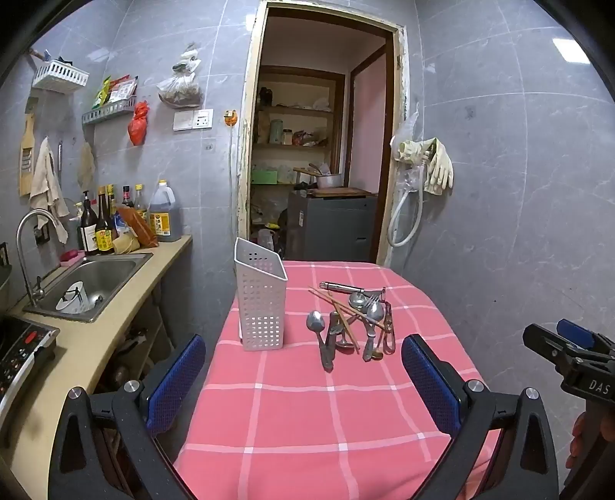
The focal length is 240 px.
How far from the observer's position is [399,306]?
0.519 meters

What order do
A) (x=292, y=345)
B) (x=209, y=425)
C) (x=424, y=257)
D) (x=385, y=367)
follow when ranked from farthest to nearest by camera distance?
1. (x=424, y=257)
2. (x=292, y=345)
3. (x=385, y=367)
4. (x=209, y=425)

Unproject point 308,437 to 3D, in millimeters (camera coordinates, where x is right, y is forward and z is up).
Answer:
(6, 228, -200)

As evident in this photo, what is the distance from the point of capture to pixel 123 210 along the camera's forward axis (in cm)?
66.1

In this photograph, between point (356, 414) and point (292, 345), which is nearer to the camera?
point (356, 414)

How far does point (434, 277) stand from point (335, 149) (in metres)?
1.619

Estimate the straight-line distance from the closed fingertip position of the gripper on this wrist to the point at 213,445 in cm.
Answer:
21.4

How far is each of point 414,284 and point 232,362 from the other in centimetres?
103.3

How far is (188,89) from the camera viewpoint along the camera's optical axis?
63.1 cm

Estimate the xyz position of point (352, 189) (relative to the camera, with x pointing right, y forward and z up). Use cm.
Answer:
(33.3, 154.9, 53.8)

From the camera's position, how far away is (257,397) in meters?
0.286

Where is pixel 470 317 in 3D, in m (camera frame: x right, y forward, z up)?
(0.643, 0.733, -0.193)

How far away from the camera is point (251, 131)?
86.6cm

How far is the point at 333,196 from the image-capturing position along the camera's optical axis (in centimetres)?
141.0

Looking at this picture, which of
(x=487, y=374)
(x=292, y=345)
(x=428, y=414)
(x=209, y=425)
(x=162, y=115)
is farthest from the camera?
(x=162, y=115)

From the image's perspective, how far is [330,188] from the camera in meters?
1.635

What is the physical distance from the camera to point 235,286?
109.2 centimetres

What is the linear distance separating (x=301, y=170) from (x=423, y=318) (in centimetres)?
155.2

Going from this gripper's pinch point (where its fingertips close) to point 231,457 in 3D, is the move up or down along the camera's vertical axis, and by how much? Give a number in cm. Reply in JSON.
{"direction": "down", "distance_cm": 17.6}

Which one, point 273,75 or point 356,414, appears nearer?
point 356,414

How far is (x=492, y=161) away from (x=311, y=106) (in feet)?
6.196

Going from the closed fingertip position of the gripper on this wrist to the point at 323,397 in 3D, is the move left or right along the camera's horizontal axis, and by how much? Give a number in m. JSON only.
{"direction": "right", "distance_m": 0.027}

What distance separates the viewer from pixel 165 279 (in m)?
1.000

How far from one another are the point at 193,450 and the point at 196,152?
0.981 m

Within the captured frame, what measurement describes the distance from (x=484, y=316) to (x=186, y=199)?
1.269 meters

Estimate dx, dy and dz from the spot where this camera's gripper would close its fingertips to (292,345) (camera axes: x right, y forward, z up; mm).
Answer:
(-20, 275, -103)

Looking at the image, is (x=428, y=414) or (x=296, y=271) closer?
(x=428, y=414)
